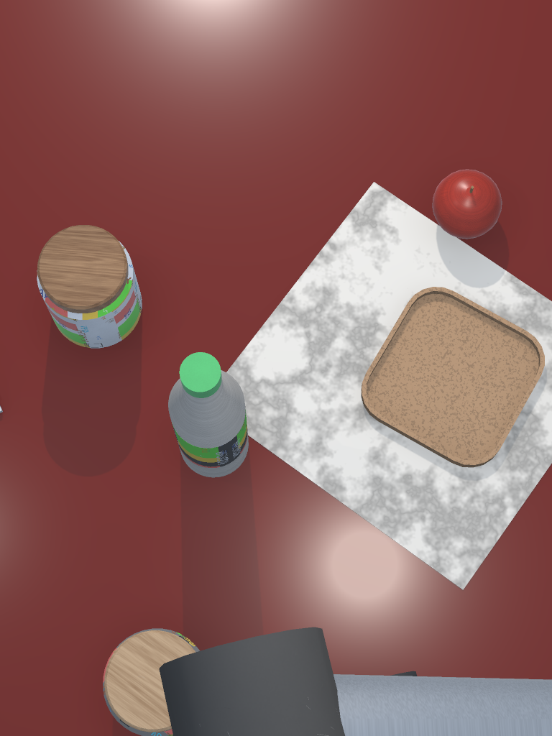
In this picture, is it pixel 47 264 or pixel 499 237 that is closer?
pixel 47 264

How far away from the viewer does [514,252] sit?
4.360 ft

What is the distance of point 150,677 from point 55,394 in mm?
287

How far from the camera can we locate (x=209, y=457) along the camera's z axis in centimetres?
119.4

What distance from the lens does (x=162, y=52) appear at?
4.545ft

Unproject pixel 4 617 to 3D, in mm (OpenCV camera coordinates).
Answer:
(-229, 211, 1241)

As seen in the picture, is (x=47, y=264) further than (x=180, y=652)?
Yes

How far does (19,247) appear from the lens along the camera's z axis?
1332mm

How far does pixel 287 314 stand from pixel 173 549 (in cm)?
23.3

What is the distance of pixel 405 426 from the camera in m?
1.281

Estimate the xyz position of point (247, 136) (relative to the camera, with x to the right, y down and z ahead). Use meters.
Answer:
(-0.026, -0.214, 1.361)

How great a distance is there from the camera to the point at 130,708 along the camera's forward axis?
44.25 inches

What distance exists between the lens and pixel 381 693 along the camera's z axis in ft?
2.035

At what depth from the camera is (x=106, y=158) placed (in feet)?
4.448

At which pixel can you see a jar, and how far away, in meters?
(142, 680), 1.130 meters

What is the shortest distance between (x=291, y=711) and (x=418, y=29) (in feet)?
3.094

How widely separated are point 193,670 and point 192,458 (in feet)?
2.083

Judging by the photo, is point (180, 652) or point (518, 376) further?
point (518, 376)
